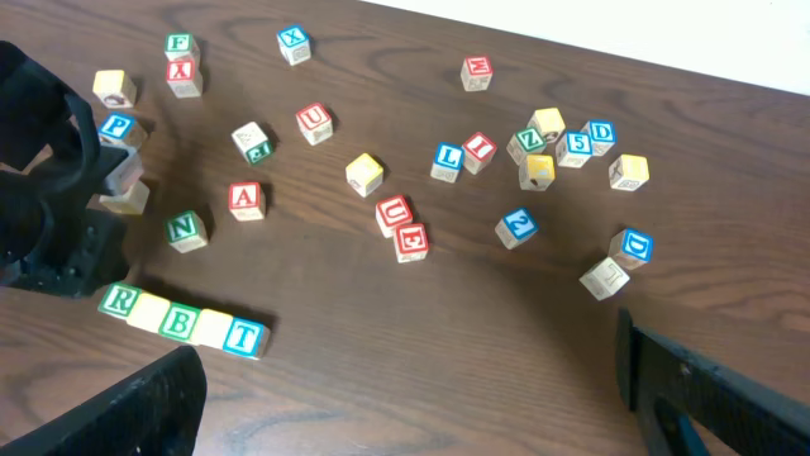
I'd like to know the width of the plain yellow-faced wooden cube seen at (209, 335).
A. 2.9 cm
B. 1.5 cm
A
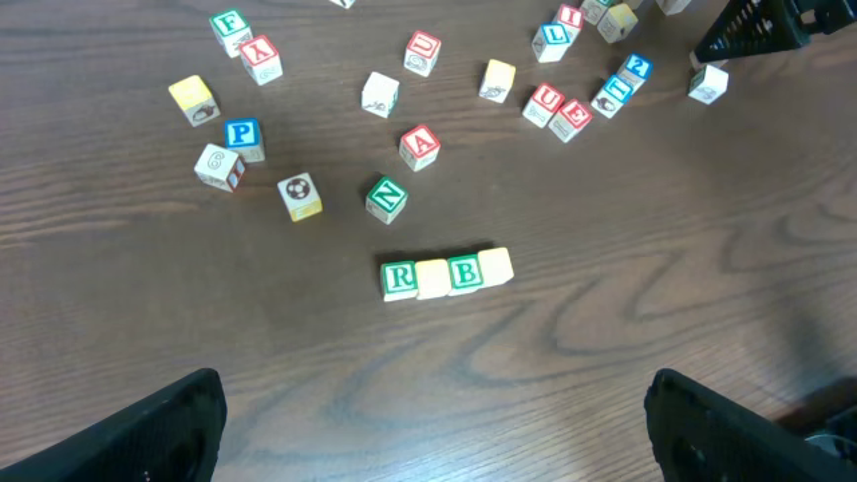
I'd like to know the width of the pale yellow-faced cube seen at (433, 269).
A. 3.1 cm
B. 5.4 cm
A
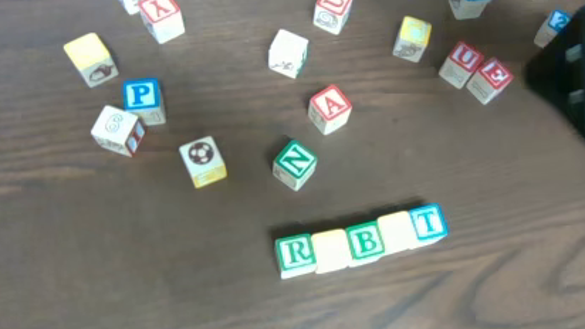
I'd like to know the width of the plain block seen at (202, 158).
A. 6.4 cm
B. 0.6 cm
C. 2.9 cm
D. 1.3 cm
C
